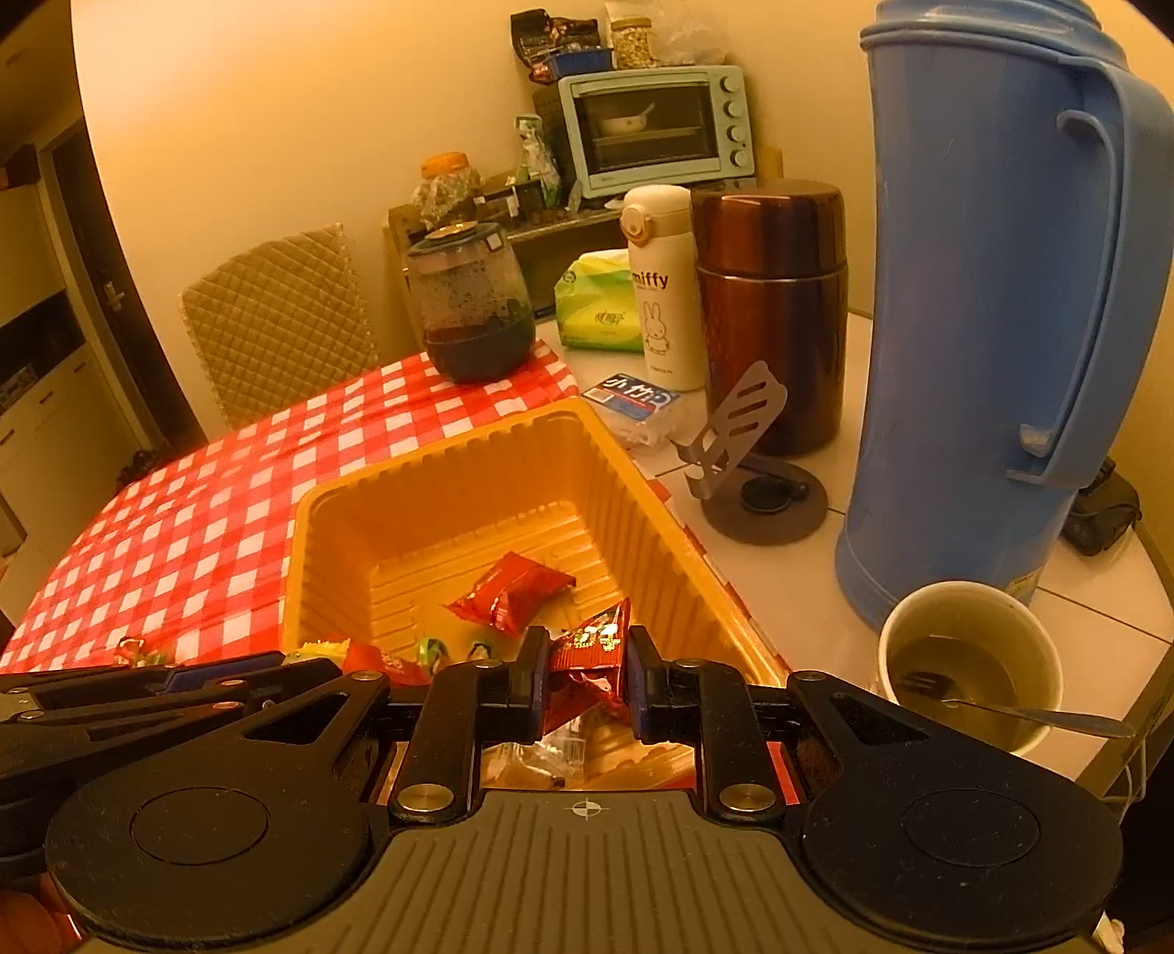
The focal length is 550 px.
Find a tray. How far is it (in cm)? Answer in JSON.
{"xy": [389, 541], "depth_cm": 37.8}
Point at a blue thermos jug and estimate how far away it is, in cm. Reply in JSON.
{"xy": [1012, 356], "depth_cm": 14.7}
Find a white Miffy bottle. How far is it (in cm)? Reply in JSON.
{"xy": [654, 220], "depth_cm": 39.8}
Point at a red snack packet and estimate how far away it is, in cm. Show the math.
Location: (515, 588)
Endpoints: (489, 570), (533, 616)
Span in the image = √((533 - 489)² + (616 - 570)²) = 64 px
Physical span ≈ 3.7 cm
Depth = focal length · physical span / span in the image = 550 · 3.7 / 64 = 31.8 cm
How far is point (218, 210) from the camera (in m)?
1.031
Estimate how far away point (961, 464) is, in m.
0.191
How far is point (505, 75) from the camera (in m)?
1.083
